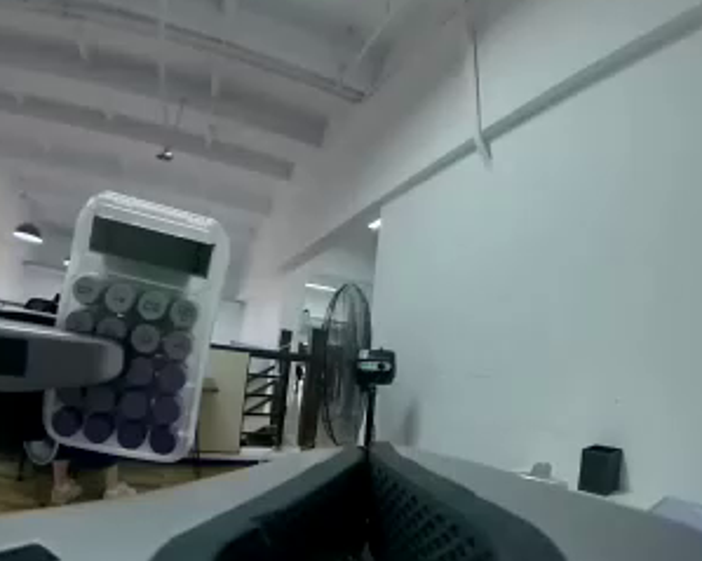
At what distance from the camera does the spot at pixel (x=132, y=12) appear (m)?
It's 2.275m away.

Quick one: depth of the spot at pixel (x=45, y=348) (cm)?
I'd say 14.8cm.

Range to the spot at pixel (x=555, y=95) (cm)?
It's roughly 127.8cm from the lens.

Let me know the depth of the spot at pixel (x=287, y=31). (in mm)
Close to 2741mm.

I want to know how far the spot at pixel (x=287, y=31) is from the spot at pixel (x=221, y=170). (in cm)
280.0cm or so.

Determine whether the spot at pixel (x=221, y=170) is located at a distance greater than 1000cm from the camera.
no

